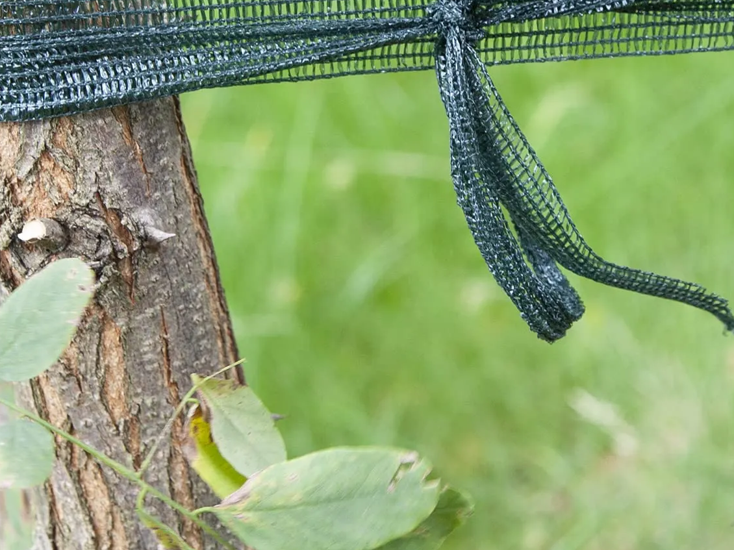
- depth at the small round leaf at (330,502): 17.7 in
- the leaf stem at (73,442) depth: 19.4 in
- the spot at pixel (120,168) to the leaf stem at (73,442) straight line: 2.6 in
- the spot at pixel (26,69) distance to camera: 20.5 in
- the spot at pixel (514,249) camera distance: 21.5 in
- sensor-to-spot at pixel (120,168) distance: 21.0 in
